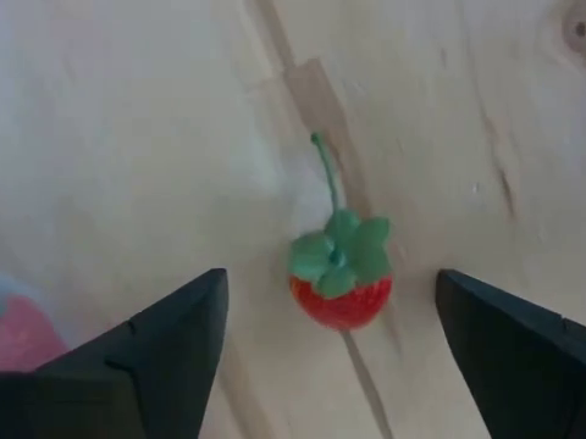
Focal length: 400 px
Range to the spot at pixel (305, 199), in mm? 112 millimetres
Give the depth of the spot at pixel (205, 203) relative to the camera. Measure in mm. 118 millimetres
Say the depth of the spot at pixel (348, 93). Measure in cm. 10.5 centimetres
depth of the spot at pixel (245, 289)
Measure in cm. 12.0 centimetres
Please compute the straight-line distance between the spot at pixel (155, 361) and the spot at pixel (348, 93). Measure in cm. 7.9 centimetres
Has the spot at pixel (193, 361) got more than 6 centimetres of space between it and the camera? yep
